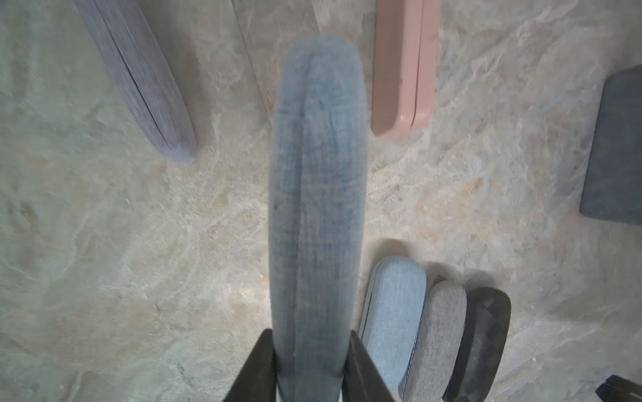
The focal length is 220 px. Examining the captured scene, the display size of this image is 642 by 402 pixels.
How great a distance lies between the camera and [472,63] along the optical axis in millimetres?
249

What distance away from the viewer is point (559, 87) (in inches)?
10.39

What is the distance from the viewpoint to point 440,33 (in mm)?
240

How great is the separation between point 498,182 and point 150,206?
0.399 meters

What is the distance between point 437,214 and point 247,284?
0.786ft

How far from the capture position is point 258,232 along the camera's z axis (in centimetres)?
25.2

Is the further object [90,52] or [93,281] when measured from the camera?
[93,281]

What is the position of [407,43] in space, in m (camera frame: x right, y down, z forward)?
(0.074, -0.122, 0.174)

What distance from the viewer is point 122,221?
233mm

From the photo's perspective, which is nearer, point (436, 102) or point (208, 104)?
point (208, 104)

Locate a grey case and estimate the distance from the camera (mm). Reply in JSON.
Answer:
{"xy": [139, 76], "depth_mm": 161}

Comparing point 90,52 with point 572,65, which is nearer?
point 90,52

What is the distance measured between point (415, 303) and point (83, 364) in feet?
1.235

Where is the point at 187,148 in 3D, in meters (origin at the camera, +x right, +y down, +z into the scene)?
(-0.104, -0.048, 0.186)

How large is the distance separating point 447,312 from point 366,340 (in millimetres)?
97

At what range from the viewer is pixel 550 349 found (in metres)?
0.323

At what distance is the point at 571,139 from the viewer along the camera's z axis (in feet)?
0.902

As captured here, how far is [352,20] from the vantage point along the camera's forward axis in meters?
0.230

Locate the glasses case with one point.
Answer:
[318,195]
